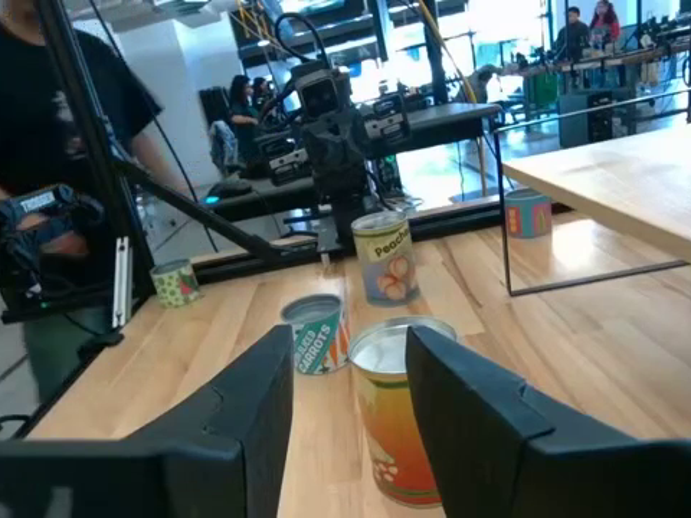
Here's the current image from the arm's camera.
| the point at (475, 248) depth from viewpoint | 680mm. |
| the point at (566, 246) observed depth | 624mm. |
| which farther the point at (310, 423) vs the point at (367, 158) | The point at (367, 158). |
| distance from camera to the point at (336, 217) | 742mm. |
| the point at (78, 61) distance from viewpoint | 660mm. |
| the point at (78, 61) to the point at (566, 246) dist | 731mm. |
